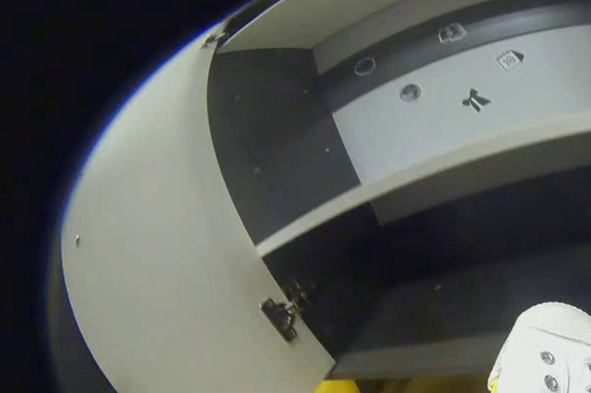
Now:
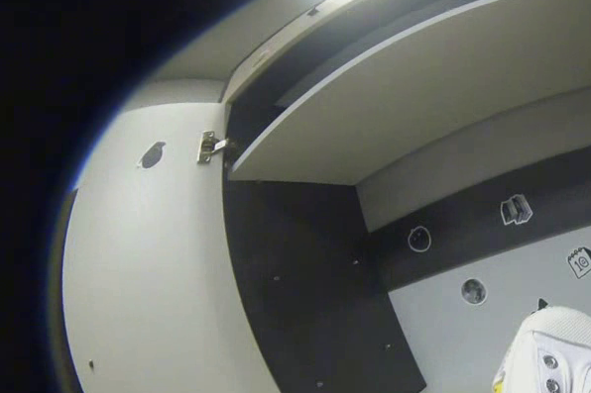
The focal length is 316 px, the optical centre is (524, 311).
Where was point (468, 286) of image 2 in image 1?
[406, 90]
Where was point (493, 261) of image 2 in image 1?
[429, 69]
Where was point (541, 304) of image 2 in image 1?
[471, 98]
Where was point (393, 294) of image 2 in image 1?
[336, 113]
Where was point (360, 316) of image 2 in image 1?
[306, 129]
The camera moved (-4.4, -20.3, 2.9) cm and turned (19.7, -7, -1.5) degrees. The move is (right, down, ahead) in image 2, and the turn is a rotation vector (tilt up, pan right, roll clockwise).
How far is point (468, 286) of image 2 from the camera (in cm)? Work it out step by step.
Same point in image 1: (406, 90)
Lens distortion: too large to triangulate
Depth by eye ≈ 45.0 cm
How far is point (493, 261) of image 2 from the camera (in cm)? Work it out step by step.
Same point in image 1: (429, 69)
Lens distortion: too large to triangulate
Depth by eye ≈ 43.2 cm
